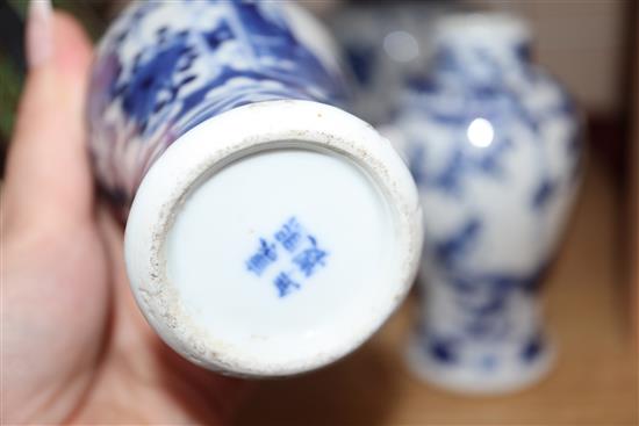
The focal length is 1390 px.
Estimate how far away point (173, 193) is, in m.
0.363
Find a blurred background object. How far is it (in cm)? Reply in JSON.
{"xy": [488, 200], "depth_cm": 54.2}
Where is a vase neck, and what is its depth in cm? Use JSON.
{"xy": [482, 48], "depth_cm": 55.9}
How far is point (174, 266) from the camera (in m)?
0.376
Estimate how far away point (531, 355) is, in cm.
58.3
